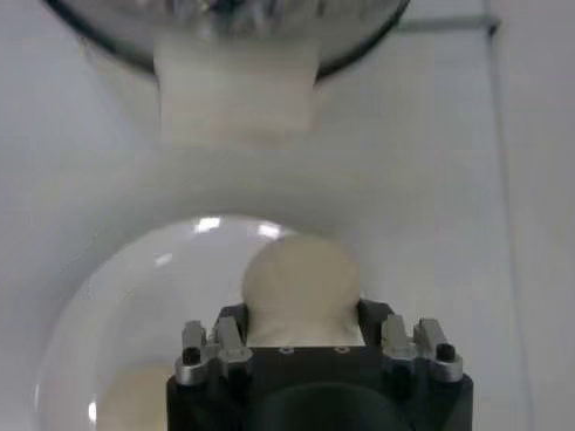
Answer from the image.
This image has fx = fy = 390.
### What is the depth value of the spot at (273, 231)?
36.6 cm

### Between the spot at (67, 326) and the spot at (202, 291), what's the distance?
11.6 cm

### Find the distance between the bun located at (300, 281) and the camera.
22.7 cm

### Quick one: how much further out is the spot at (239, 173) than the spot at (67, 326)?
5.9 cm

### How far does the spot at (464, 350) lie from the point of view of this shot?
40.9 cm

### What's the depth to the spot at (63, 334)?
32.5 cm

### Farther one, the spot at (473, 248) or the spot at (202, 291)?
The spot at (473, 248)

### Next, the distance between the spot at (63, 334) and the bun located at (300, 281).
23.0 cm

